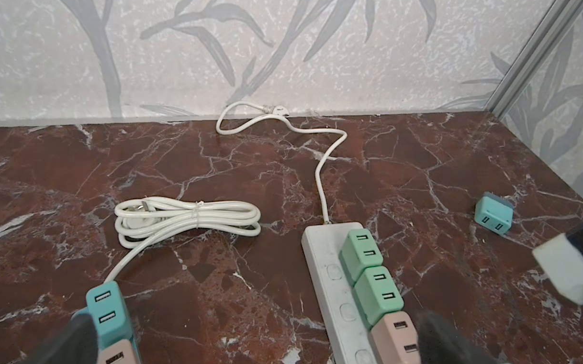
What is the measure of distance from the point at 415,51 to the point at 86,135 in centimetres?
61.0

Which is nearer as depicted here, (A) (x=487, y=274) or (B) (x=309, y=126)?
(A) (x=487, y=274)

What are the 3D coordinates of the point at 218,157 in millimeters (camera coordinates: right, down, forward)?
(-120, -39, 507)

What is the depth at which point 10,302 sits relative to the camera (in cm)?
32.0

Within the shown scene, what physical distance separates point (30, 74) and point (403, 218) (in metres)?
0.610

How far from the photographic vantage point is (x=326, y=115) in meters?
0.637

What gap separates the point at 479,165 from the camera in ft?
2.029

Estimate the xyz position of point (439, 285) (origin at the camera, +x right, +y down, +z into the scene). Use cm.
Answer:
(18.2, 11.9, 44.2)

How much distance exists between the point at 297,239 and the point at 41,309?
0.971ft

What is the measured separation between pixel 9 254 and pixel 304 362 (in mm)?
348

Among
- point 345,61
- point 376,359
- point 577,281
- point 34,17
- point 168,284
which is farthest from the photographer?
point 345,61

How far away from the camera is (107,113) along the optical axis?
0.536 meters

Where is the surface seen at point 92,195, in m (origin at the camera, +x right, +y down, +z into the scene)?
(-0.272, 0.017, 0.417)

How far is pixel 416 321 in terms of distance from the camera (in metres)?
0.405

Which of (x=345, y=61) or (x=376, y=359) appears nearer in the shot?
(x=376, y=359)

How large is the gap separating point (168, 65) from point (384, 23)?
1.262 ft

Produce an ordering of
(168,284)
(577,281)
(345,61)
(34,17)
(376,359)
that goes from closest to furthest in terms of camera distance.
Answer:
(577,281)
(376,359)
(168,284)
(34,17)
(345,61)

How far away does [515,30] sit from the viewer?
26.13 inches

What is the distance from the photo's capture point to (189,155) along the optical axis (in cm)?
49.6

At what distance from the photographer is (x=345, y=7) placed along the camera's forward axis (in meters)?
0.530

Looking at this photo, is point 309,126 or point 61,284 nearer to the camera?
point 61,284

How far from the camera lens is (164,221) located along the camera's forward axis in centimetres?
38.1

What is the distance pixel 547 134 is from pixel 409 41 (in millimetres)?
345
